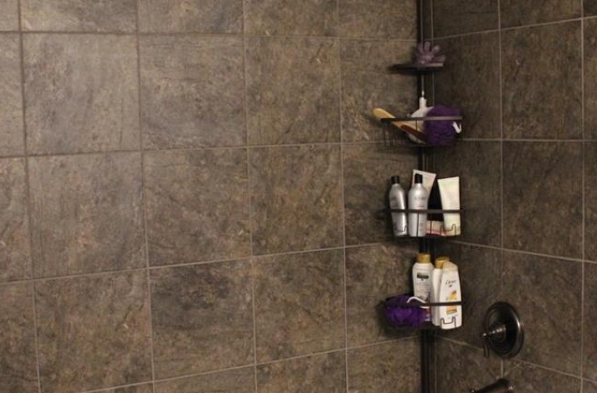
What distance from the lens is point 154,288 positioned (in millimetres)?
2553

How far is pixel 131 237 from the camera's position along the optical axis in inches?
99.1

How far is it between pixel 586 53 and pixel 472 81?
0.47m

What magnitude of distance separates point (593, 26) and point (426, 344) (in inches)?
48.2

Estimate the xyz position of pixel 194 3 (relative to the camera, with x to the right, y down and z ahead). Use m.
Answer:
(-0.30, -0.56, 2.57)

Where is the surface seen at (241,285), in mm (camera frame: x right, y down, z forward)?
(-174, 272, 2683)

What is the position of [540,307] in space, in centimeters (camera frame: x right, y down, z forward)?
(70, 32, 252)

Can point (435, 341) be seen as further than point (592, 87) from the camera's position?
Yes

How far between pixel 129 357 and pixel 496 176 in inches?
47.9

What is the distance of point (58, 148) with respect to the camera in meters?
2.42

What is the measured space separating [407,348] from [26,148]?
1.43m

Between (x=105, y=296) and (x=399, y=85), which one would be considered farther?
(x=399, y=85)

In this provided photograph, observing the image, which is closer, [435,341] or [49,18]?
[49,18]

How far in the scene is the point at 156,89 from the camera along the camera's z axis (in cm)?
253

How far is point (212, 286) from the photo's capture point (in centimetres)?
264

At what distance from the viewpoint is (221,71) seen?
262 centimetres

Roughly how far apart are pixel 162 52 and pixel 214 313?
0.79m

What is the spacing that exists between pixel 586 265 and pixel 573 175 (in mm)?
248

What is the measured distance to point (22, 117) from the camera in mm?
2369

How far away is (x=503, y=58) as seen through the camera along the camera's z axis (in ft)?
8.57

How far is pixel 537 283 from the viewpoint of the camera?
2.53m
